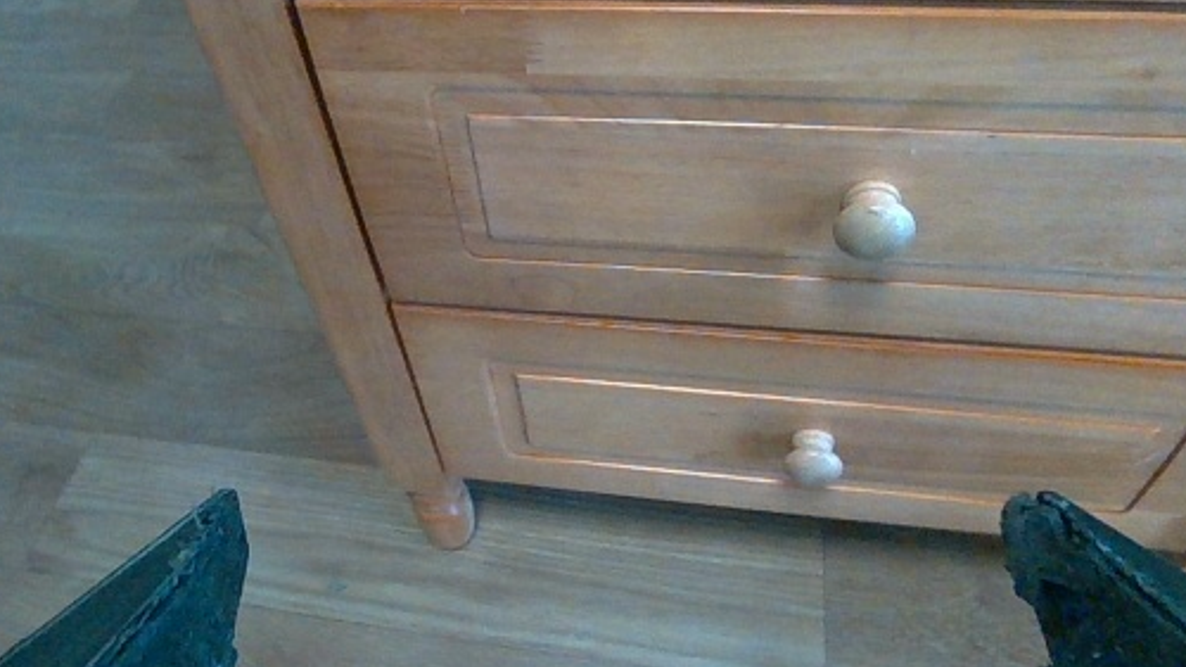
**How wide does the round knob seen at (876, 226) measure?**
About 23 millimeters.

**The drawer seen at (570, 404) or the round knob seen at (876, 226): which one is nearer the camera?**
The round knob.

